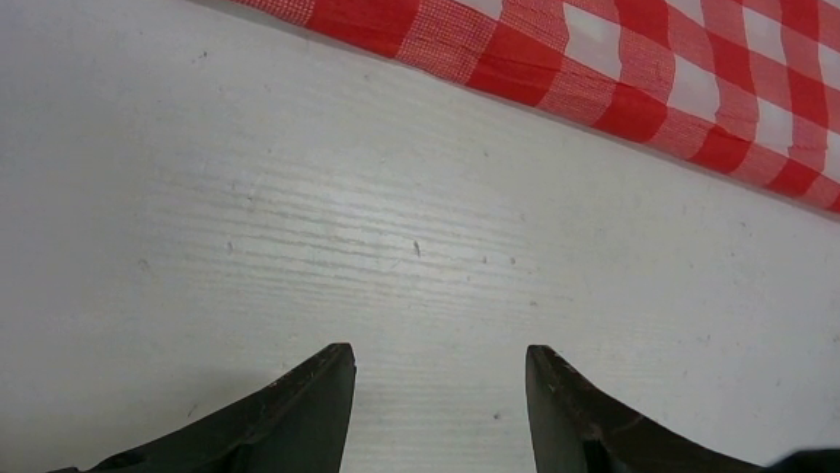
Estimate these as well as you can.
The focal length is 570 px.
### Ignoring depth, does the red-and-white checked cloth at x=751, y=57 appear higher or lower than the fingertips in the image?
In the image, the red-and-white checked cloth at x=751, y=57 appears higher than the fingertips.

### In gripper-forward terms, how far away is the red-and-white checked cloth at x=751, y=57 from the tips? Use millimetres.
Around 209 millimetres forward.

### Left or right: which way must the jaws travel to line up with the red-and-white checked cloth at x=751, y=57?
From what I can see, right.

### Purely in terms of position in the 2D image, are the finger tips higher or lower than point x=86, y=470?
The finger tips are higher in the 2D image.

